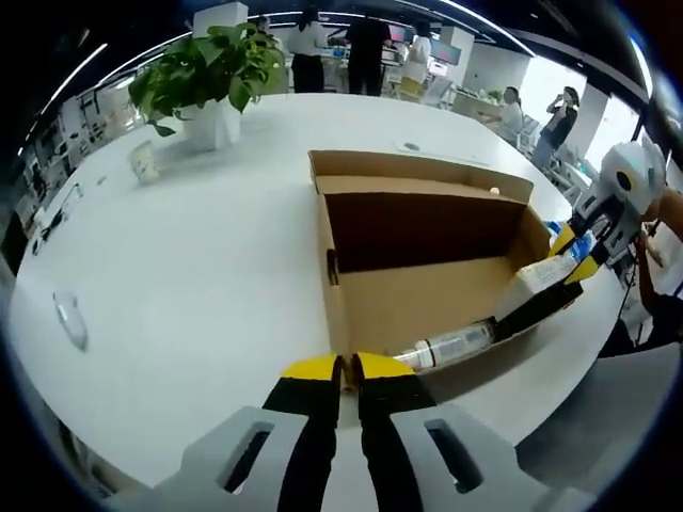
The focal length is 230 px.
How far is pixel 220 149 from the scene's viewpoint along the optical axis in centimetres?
41.3

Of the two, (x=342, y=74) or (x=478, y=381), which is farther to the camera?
(x=342, y=74)

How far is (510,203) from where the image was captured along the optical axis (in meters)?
0.236

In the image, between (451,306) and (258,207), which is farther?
(258,207)

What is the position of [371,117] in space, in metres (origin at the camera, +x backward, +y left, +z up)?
(-0.615, -0.072, 0.428)

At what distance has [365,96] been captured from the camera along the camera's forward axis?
843 mm

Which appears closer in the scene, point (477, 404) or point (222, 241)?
point (477, 404)

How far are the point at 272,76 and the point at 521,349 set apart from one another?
2.225 feet

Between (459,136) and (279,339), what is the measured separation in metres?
0.814

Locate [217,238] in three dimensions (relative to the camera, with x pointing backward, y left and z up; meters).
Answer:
(-0.260, 0.173, 0.020)

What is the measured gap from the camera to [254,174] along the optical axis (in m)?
0.355

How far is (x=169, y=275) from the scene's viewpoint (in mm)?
214

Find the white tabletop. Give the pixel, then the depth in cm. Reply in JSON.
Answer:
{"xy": [192, 244], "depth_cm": 24.8}

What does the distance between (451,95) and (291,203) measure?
177.62 inches

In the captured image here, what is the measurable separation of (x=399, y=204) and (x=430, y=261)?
9.5 centimetres

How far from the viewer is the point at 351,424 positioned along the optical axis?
6.02 inches

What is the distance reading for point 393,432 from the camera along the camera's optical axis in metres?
0.050

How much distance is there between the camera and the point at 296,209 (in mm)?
306
